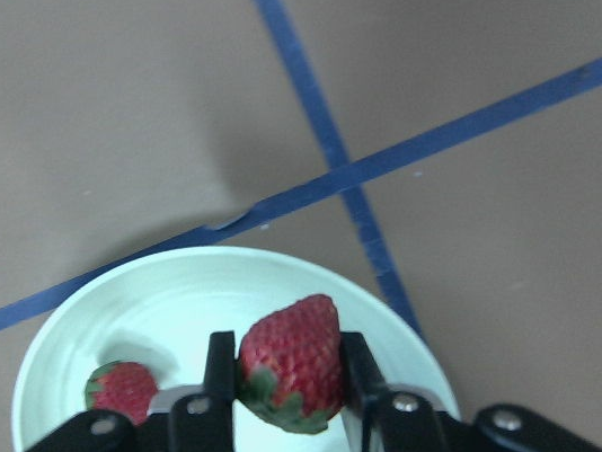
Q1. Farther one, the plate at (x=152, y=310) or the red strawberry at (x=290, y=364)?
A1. the plate

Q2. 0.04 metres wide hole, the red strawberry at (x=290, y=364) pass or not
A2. yes

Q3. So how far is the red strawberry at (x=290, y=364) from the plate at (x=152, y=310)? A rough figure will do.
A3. 0.12 metres

